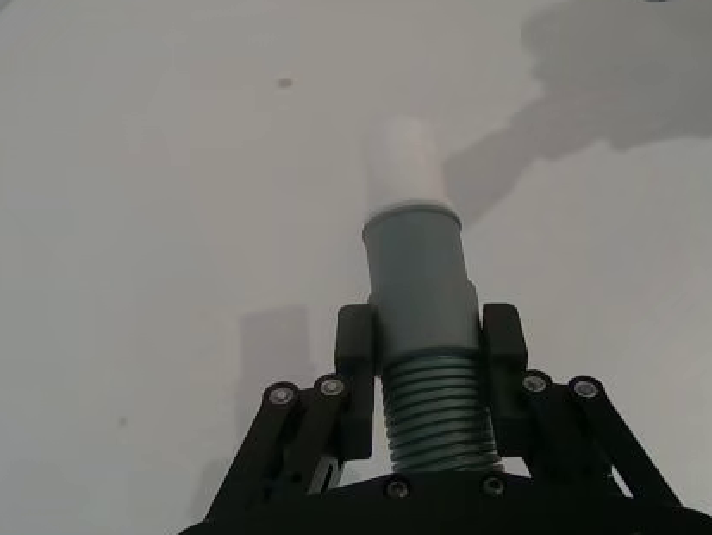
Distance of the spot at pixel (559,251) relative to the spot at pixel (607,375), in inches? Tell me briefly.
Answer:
From the spot at pixel (607,375) to the spot at pixel (559,251) it is 2.0 in.
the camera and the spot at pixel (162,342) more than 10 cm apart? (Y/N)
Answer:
Y.
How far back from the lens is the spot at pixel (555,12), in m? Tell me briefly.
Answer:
The z-distance from the camera to the spot at pixel (555,12) is 0.325 m.
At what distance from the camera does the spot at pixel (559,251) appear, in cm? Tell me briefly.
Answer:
The spot at pixel (559,251) is at a depth of 25.7 cm.
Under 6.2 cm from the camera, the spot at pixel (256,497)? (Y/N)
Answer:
N.
